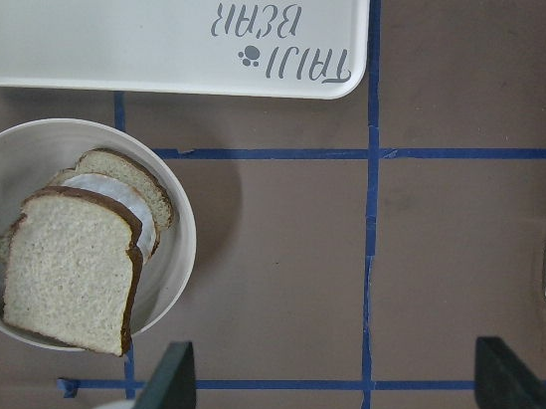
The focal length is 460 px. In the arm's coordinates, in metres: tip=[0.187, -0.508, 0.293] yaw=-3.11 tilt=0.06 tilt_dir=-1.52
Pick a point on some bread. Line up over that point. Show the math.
Bread: at (75, 258)
Going straight down, the gripper lands at: (311, 225)
Error right in the image ≈ -0.188 m
Error up in the image ≈ -0.008 m
Image right, in the arm's axes = (cos(yaw), sin(yaw)) = (cos(-3.11), sin(-3.11)) = (-1.000, -0.032)
Image up, in the arm's axes = (-sin(yaw), cos(yaw)) = (0.032, -1.000)
Move = error right × image right + error up × image up = -0.188 × (-1.000, -0.032) + (-0.008) × (0.032, -1.000) = (0.188, 0.014) m
Target = tip + move = (0.187, -0.508) + (0.188, 0.014) = (0.375, -0.494) m
Length of the move = √(0.188² + 0.014²) = 0.189 m
Lined up already (within 0.02 m)? 0.189 ≥ 0.02, so no
